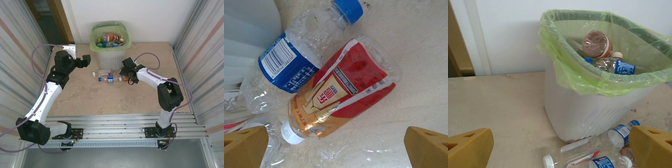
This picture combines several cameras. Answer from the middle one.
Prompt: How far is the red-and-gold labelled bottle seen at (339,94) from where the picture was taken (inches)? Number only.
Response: 4.4

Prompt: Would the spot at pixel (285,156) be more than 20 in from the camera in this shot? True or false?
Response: False

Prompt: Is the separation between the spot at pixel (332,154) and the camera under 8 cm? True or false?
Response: False

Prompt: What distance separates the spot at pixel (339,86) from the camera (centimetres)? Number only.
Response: 11.1

